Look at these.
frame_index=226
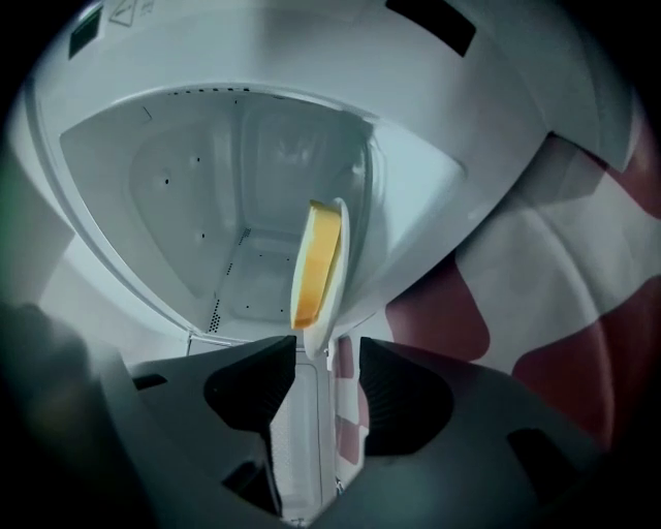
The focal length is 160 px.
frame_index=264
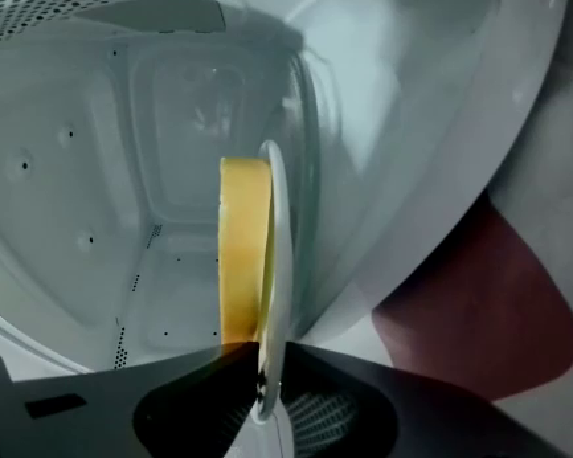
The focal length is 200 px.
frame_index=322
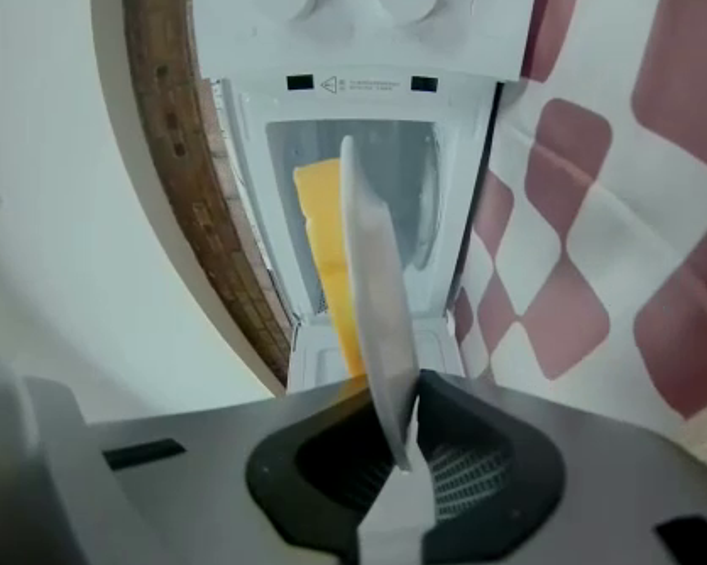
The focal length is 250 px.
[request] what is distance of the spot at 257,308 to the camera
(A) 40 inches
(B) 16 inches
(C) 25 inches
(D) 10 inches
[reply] A
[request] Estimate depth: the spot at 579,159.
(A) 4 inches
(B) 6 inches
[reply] A
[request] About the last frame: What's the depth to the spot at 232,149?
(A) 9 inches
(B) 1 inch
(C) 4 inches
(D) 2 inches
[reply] A
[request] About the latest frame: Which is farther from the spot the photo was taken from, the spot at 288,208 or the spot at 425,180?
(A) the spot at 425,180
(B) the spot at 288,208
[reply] A
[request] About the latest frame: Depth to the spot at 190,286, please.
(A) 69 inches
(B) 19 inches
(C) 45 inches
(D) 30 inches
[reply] D
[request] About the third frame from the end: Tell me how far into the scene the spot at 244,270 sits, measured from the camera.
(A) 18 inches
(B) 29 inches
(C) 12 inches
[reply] C
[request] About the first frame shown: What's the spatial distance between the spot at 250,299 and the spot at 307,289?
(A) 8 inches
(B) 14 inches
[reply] A
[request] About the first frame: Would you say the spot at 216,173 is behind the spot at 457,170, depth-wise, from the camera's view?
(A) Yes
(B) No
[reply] A
